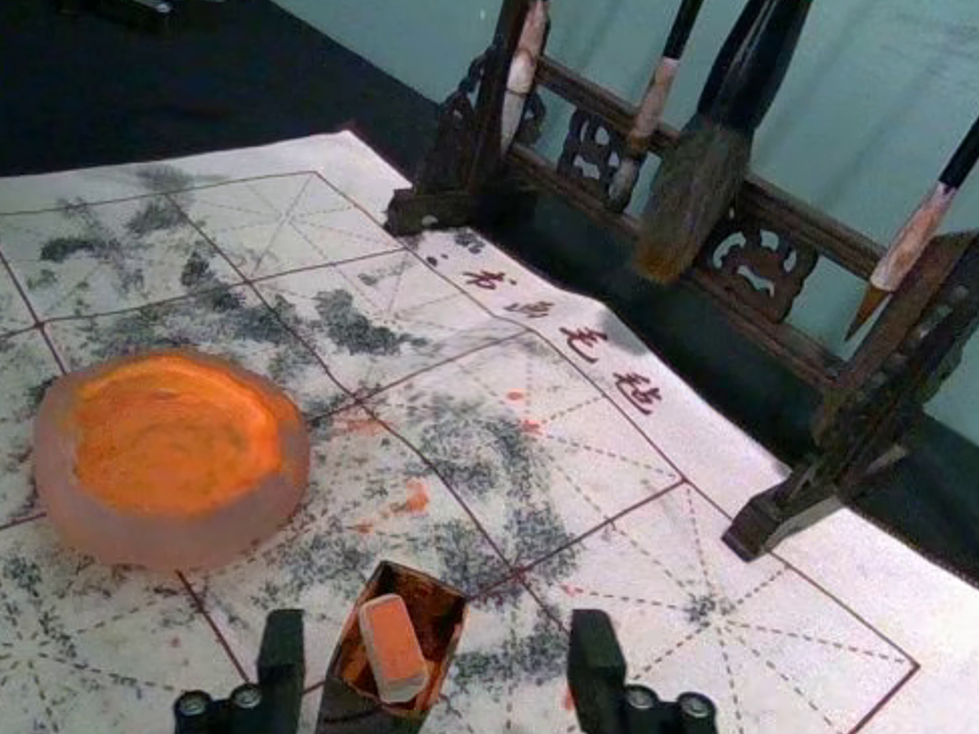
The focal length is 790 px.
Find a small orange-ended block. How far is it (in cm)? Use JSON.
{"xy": [390, 640], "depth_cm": 17.0}
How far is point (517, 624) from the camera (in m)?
0.259
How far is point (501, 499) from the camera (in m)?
0.298
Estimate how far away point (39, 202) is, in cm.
41.3
